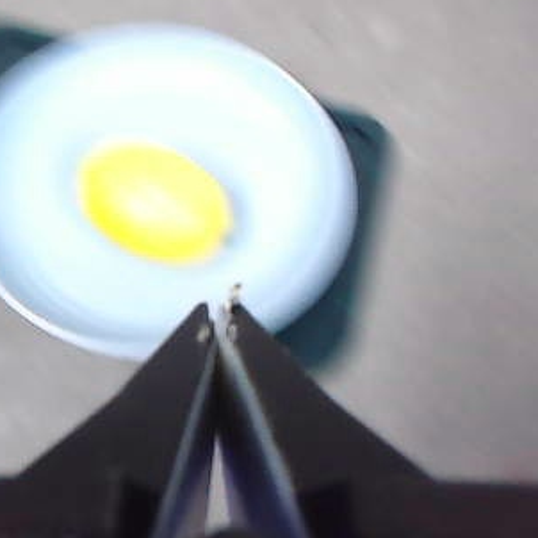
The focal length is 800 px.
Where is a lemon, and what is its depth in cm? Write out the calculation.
Pixel: (155, 202)
Opposite edges: (79, 166), (224, 238)
Size in pixels = sqrt((224 - 79)^2 + (238 - 166)^2) = 162 px
True size ≈ 7.9 cm
Depth = focal length * true size / size in pixels = 800 * 7.9 / 162 = 39.0 cm
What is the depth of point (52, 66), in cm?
45.4
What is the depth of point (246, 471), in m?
0.10
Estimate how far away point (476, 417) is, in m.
0.38
